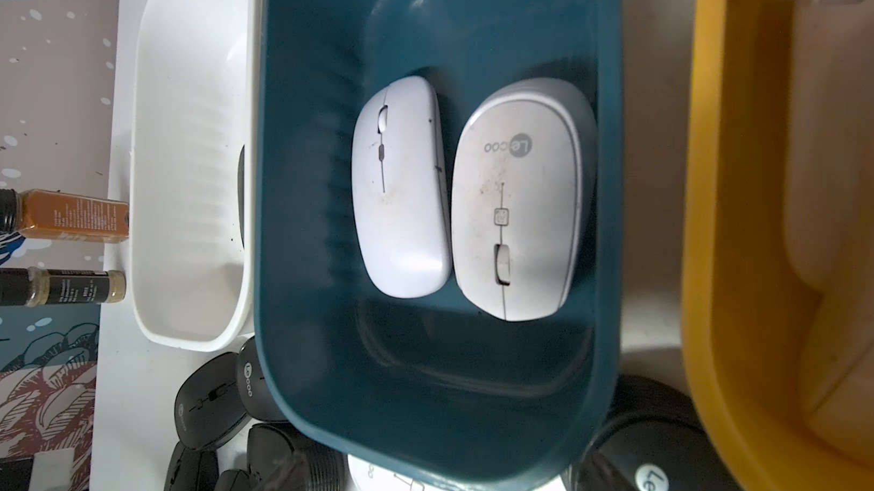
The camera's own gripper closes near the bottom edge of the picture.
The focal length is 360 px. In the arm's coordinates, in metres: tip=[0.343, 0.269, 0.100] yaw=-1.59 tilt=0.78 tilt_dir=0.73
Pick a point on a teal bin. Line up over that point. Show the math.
Teal bin: pixel (463, 398)
Where the gripper would land: (515, 424)
Error right in the picture ~ -0.036 m
Error up in the picture ~ -0.002 m
Picture right, in the arm's axes = (cos(yaw), sin(yaw)) = (cos(-1.59), sin(-1.59)) = (-0.019, -1.000)
Picture up, in the arm's axes = (-sin(yaw), cos(yaw)) = (1.000, -0.019)
Move = error right * picture right + error up * picture up = -0.036 * (-0.019, -1.000) + (-0.002) * (1.000, -0.019) = (-0.001, 0.036) m
Target = tip + move = (0.343, 0.269) + (-0.001, 0.036) = (0.342, 0.305) m
Length of the move = sqrt((-0.001)**2 + 0.036**2) = 0.036 m
Lined up before moving (within 0.02 m)? 0.036 >= 0.02, so no
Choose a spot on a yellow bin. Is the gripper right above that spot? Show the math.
Yellow bin: pixel (761, 308)
Where the gripper would land: (515, 424)
Error right in the picture ~ 0.074 m
Error up in the picture ~ 0.040 m
Picture right, in the arm's axes = (cos(yaw), sin(yaw)) = (cos(-1.59), sin(-1.59)) = (-0.019, -1.000)
Picture up, in the arm's axes = (-sin(yaw), cos(yaw)) = (1.000, -0.019)
Move = error right * picture right + error up * picture up = 0.074 * (-0.019, -1.000) + 0.040 * (1.000, -0.019) = (0.039, -0.075) m
Target = tip + move = (0.343, 0.269) + (0.039, -0.075) = (0.382, 0.194) m
Length of the move = sqrt(0.039**2 + (-0.075)**2) = 0.085 m
Lined up (within 0.02 m)? 0.085 >= 0.02, so no
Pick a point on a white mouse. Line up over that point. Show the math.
White mouse: pixel (399, 190)
Where the gripper would land: (515, 424)
Error right in the picture ~ -0.065 m
Error up in the picture ~ 0.092 m
Picture right, in the arm's axes = (cos(yaw), sin(yaw)) = (cos(-1.59), sin(-1.59)) = (-0.019, -1.000)
Picture up, in the arm's axes = (-sin(yaw), cos(yaw)) = (1.000, -0.019)
Move = error right * picture right + error up * picture up = -0.065 * (-0.019, -1.000) + 0.092 * (1.000, -0.019) = (0.093, 0.063) m
Target = tip + move = (0.343, 0.269) + (0.093, 0.063) = (0.436, 0.332) m
Length of the move = sqrt(0.093**2 + 0.063**2) = 0.112 m
Lined up before moving (within 0.02 m)? 0.112 >= 0.02, so no
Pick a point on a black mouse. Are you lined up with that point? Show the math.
Black mouse: pixel (208, 407)
Where the gripper would land: (515, 424)
Error right in the picture ~ -0.259 m
Error up in the picture ~ -0.040 m (measured parallel to the ground, though from here the point appears above the landing spot)
Picture right, in the arm's axes = (cos(yaw), sin(yaw)) = (cos(-1.59), sin(-1.59)) = (-0.019, -1.000)
Picture up, in the arm's axes = (-sin(yaw), cos(yaw)) = (1.000, -0.019)
Move = error right * picture right + error up * picture up = -0.259 * (-0.019, -1.000) + (-0.040) * (1.000, -0.019) = (-0.035, 0.260) m
Target = tip + move = (0.343, 0.269) + (-0.035, 0.260) = (0.308, 0.529) m
Length of the move = sqrt((-0.035)**2 + 0.260**2) = 0.262 m
Lined up (within 0.02 m)? 0.262 >= 0.02, so no
